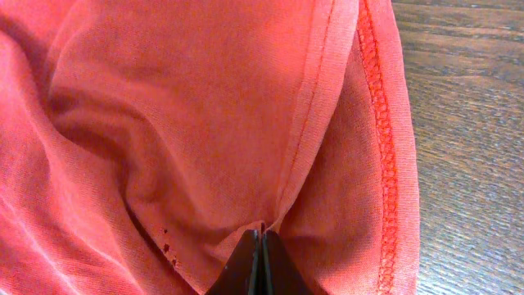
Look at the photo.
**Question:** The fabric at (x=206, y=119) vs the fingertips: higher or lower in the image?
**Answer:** higher

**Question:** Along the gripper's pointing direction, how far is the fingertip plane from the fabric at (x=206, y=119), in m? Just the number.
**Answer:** 0.041

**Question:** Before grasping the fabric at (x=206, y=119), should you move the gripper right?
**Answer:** no

